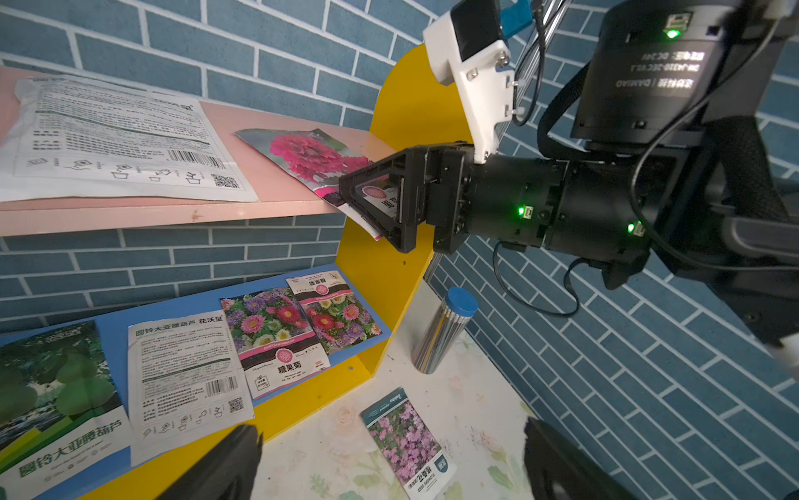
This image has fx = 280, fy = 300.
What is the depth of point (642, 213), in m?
0.134
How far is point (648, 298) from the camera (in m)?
0.534
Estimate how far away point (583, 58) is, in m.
0.582
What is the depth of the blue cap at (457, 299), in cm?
56.0
